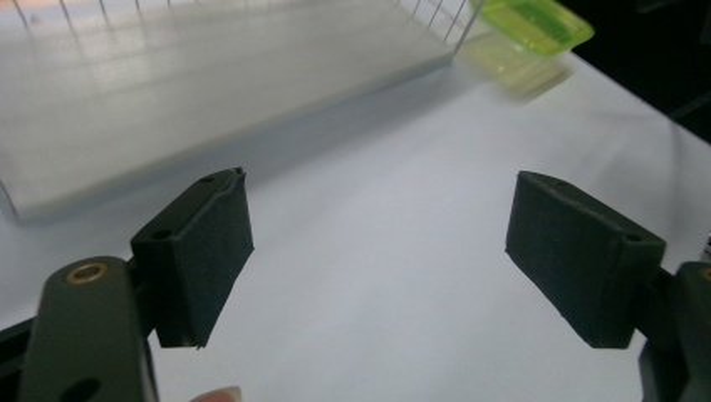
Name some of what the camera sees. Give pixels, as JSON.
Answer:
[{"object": "tray", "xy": [532, 20]}]

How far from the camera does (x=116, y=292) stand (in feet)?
0.205

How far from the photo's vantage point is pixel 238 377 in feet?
0.595

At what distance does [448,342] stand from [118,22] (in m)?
0.341

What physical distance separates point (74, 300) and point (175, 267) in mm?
16

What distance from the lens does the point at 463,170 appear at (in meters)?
0.316

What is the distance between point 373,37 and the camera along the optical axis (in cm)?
37.1

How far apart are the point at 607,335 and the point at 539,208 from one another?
3.2 centimetres

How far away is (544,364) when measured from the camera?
0.753 ft

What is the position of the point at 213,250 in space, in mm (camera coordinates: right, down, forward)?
(-33, 11, 83)

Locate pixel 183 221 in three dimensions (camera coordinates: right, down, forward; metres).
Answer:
(-0.035, 0.004, 0.074)

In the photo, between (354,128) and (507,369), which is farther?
(354,128)

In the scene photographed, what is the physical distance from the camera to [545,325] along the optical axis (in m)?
0.246

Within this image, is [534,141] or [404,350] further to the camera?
[534,141]

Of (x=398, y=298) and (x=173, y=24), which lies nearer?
(x=398, y=298)

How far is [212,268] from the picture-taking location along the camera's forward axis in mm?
83

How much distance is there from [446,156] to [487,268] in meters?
0.107

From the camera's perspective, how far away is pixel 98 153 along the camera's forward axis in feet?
0.713
